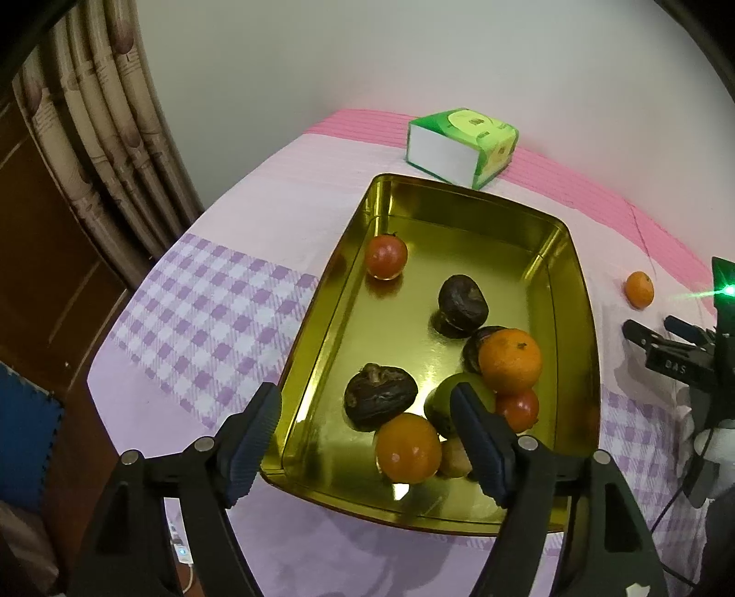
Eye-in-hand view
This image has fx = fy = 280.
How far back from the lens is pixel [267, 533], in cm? Around 12.4cm.
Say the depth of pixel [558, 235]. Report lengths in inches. Around 7.8in.
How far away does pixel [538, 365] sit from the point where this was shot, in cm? Around 13.0cm.
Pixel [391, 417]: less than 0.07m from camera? No.
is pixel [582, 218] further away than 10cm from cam Yes.
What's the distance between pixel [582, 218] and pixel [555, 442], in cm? Around 29.3cm.
